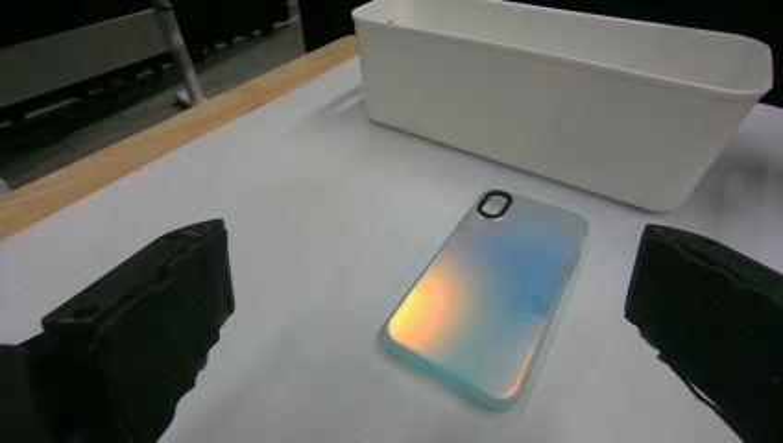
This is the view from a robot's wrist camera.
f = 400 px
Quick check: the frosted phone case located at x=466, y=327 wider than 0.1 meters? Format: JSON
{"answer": false}
